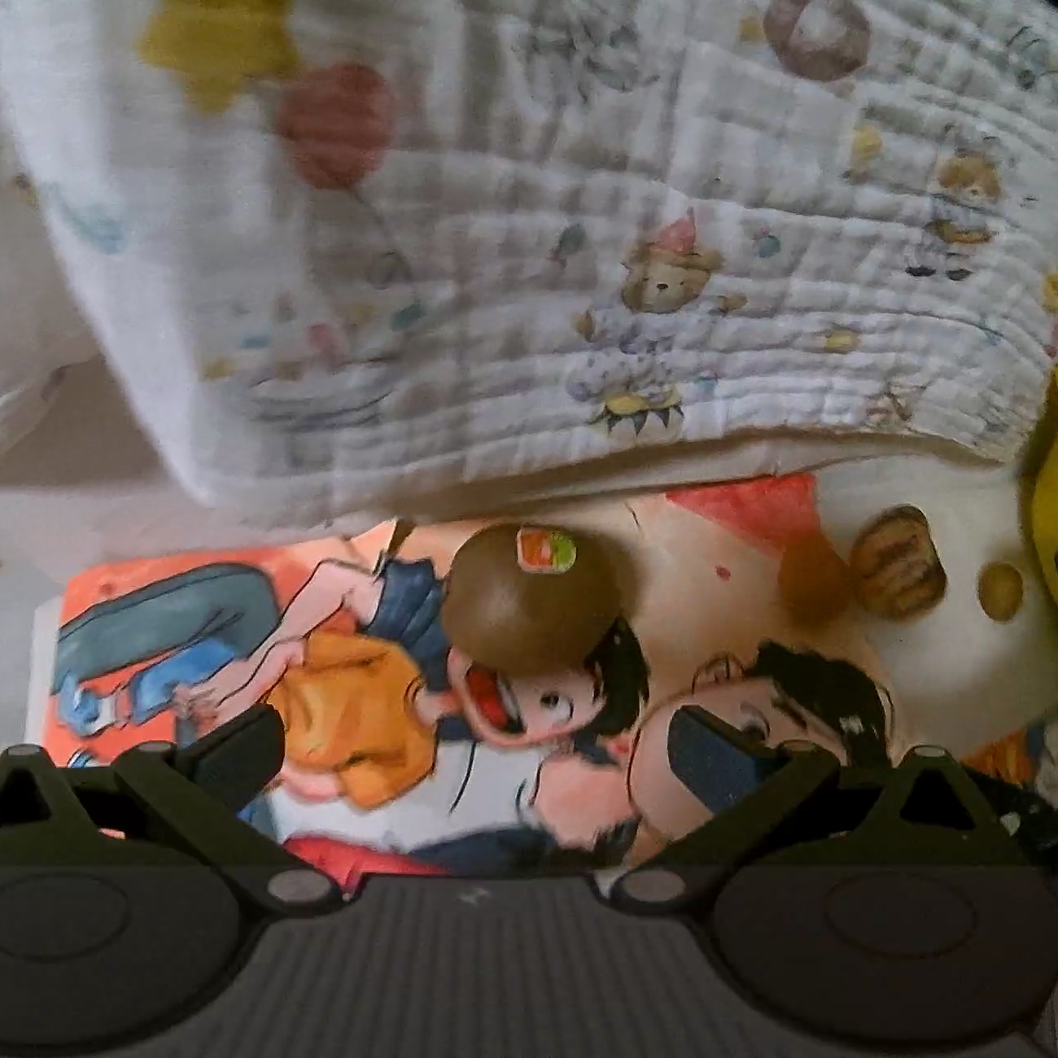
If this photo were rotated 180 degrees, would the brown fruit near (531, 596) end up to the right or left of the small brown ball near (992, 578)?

Right.

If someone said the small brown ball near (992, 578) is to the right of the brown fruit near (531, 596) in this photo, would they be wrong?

No.

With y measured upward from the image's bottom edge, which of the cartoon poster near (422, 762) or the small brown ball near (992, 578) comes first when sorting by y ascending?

The cartoon poster.

